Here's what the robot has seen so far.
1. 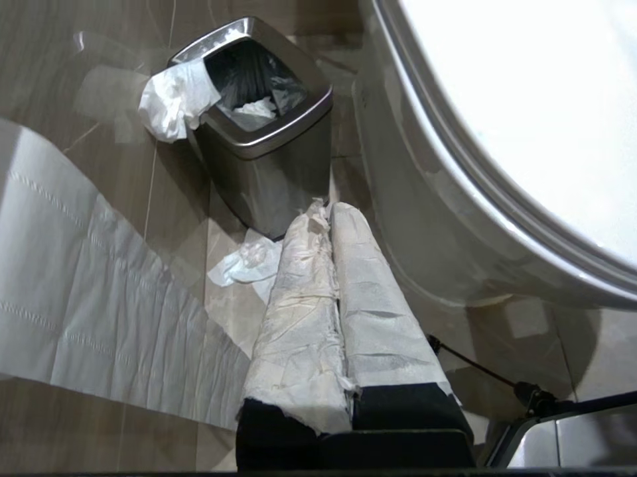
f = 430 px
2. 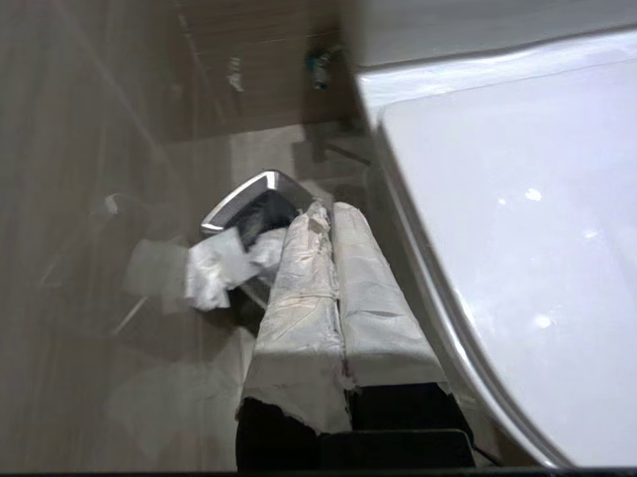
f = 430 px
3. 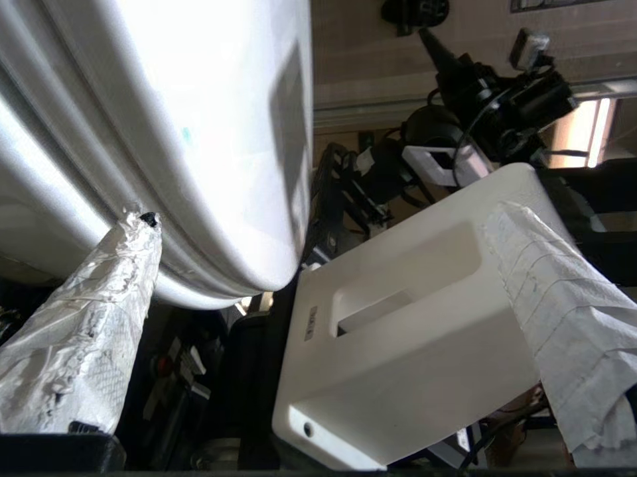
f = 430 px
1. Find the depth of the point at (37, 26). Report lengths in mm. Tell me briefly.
That's 90 millimeters.
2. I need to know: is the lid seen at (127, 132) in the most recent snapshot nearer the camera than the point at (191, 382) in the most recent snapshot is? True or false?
True.
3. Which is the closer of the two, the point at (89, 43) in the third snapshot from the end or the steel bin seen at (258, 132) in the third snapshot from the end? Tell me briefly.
Looks like the point at (89, 43) in the third snapshot from the end.
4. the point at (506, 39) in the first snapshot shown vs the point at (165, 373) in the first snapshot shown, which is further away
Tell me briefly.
It's the point at (506, 39) in the first snapshot shown.
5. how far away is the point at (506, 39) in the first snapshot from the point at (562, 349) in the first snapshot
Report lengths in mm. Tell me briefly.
Around 536 millimeters, point to point.
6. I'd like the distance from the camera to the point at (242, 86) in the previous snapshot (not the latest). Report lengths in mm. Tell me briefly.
938 millimeters.
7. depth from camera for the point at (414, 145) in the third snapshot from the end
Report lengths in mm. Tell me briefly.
Estimated at 455 millimeters.
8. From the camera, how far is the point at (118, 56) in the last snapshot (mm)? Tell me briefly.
It's 100 millimeters away.
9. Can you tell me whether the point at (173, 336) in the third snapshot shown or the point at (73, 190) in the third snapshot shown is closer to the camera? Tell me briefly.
The point at (73, 190) in the third snapshot shown is closer to the camera.
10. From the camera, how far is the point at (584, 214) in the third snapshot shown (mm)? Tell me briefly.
306 millimeters or so.
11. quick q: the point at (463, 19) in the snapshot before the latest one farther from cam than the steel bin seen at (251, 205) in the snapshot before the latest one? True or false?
False.
